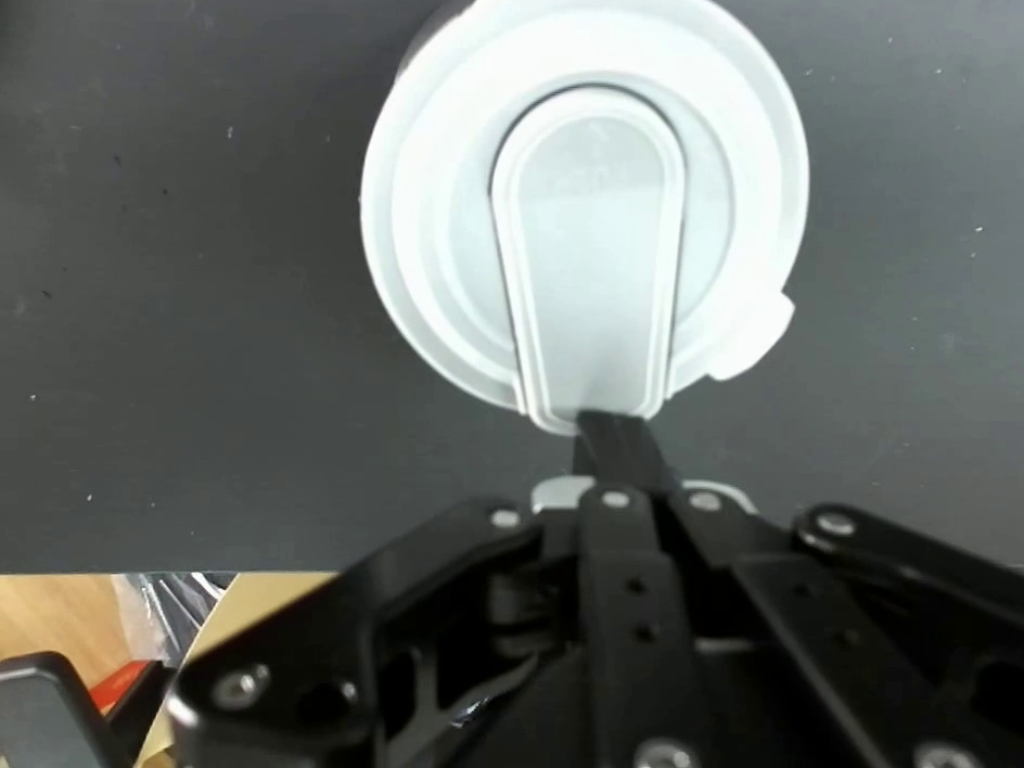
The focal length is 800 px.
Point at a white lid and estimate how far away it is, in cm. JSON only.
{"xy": [586, 167], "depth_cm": 14.6}
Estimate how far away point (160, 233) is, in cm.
38.9
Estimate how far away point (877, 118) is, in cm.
37.7
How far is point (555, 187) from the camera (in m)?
0.148
